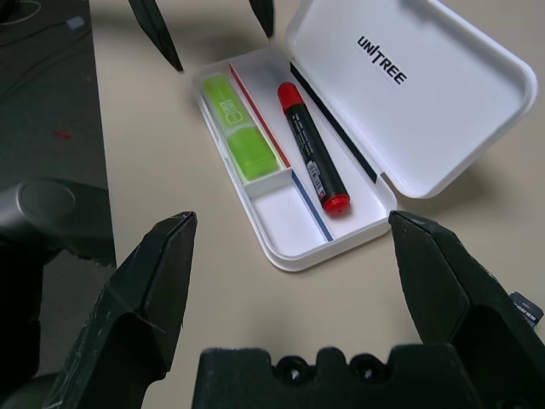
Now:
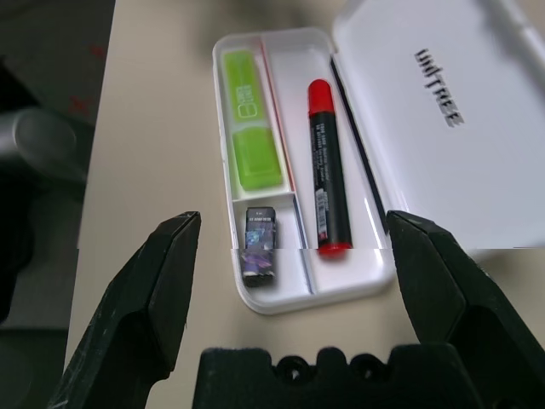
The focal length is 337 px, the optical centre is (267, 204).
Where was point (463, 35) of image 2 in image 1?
[388, 17]
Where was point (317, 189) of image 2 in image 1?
[307, 162]
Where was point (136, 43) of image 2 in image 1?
[123, 90]
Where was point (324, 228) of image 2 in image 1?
[321, 189]
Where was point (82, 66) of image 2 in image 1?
[51, 148]
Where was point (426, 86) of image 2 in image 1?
[371, 62]
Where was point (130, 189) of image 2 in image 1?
[150, 201]
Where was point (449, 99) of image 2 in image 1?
[391, 65]
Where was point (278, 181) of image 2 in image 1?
[274, 163]
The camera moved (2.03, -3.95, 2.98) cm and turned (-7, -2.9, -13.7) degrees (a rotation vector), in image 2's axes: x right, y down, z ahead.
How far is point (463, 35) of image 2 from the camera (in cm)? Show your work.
Same point in image 1: (388, 17)
Lens distortion: small
Without the rotation = (388, 17) rotated by (7, 2.9, 13.7) degrees = (468, -5)
Disparity in y = -5 − 35 = -40 px
Pixels from centre = -5 − 204 = -209 px
Depth = (focal length × move down − pixels from centre × move ahead) / disparity = (337 × (-3.95) − (-209) × 2.98) / (-40) = (-1331.15 − (-622.82)) / (-40) = -708.33 / (-40) = 17.7 cm
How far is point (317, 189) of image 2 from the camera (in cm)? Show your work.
Same point in image 1: (307, 162)
Lens distortion: small
Without the rotation = (307, 162) rotated by (7, 2.9, 13.7) degrees = (339, 132)
Disparity in y = 132 − 189 = -57 px
Pixels from centre = 132 − 204 = -72 px
Depth = (focal length × move down − pixels from centre × move ahead) / disparity = (337 × (-3.95) − (-72) × 2.98) / (-57) = (-1331.15 − (-214.56)) / (-57) = -1116.59 / (-57) = 19.6 cm
